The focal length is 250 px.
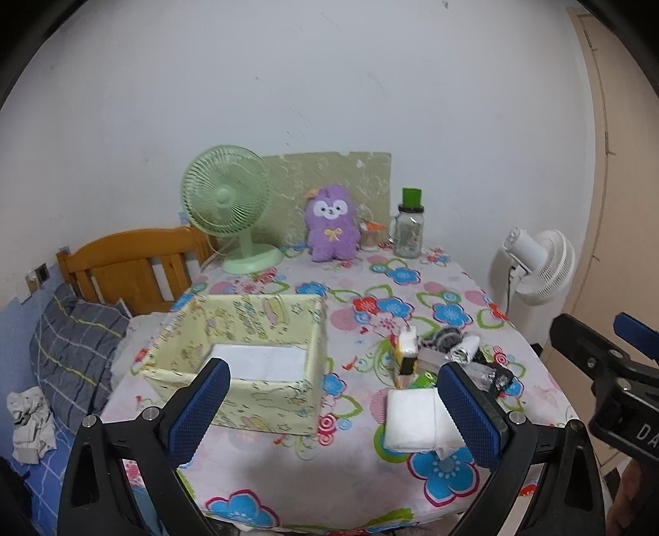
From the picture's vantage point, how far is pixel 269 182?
1.688ft

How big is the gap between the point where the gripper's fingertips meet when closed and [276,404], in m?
0.126

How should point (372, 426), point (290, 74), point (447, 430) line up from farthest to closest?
point (290, 74) → point (372, 426) → point (447, 430)

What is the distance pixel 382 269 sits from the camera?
24.15 inches

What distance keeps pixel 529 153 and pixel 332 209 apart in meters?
0.796

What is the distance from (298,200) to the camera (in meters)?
0.722

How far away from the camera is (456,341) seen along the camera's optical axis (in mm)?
325

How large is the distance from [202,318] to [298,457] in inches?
9.50

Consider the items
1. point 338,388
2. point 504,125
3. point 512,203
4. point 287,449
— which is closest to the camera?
point 287,449

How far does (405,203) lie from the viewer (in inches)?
24.09

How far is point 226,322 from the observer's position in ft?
1.155

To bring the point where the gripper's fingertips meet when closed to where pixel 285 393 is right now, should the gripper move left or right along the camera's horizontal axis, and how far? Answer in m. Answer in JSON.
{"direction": "left", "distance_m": 0.041}

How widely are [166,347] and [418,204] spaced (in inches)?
24.45

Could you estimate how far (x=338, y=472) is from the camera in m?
0.212

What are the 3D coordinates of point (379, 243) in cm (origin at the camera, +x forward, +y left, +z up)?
(76.7, -14.6, 13.7)

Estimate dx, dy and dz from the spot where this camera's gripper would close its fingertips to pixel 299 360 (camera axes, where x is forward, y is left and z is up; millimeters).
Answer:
(209, 44, -66)

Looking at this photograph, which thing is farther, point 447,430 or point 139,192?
point 139,192

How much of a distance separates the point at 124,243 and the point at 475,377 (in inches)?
42.24

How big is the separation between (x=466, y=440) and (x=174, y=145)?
0.907 meters

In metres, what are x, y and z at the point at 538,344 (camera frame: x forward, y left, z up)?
(1.120, -1.246, -0.341)

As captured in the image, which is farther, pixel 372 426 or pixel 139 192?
pixel 139 192

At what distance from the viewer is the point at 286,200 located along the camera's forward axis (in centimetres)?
72.1

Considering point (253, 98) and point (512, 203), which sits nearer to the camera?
point (253, 98)

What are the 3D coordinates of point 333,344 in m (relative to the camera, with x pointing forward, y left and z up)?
(0.391, -0.002, -0.088)

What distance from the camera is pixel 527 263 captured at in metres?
0.656

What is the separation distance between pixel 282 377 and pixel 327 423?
0.087 meters

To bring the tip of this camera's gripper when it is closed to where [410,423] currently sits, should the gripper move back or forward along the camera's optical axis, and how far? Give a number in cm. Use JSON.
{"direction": "forward", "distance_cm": 9.9}
